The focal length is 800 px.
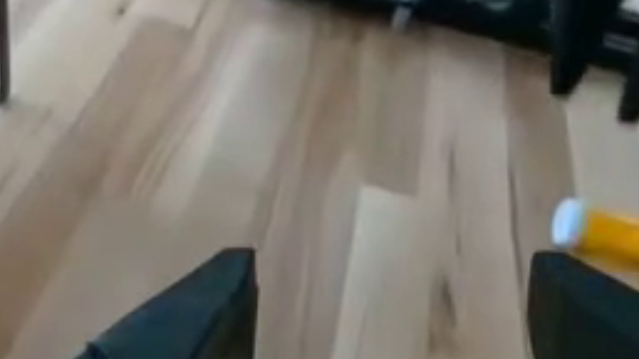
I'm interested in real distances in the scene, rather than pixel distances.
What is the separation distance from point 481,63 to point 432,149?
120mm

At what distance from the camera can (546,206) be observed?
1.542 ft

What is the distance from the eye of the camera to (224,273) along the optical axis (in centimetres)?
9.6

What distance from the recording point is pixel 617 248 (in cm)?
44.1

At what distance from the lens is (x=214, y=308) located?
0.09 metres

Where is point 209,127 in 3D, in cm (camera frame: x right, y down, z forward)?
(-6.3, -3.0, 46.1)

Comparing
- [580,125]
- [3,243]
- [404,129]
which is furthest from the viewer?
[580,125]

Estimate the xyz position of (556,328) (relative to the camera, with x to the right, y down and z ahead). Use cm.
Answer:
(2.8, 1.8, 9.7)

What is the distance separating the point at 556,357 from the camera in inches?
3.77

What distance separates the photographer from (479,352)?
379mm

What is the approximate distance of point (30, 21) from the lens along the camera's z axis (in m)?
0.51

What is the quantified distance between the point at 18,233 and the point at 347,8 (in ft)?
1.02

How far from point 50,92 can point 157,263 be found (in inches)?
5.52

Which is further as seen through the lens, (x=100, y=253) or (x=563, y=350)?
(x=100, y=253)

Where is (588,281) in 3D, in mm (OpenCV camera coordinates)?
(32, 12, 94)

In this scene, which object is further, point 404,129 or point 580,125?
point 580,125

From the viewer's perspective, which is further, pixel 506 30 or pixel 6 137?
pixel 506 30

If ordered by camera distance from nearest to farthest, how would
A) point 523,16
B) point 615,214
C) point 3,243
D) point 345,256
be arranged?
1. point 3,243
2. point 345,256
3. point 615,214
4. point 523,16

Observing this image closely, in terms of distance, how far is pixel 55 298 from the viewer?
0.35m

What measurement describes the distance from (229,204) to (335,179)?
0.07 m

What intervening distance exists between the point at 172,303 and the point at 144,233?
0.32 m

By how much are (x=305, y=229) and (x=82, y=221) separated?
4.35 inches

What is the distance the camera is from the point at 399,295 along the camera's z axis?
1.299 feet
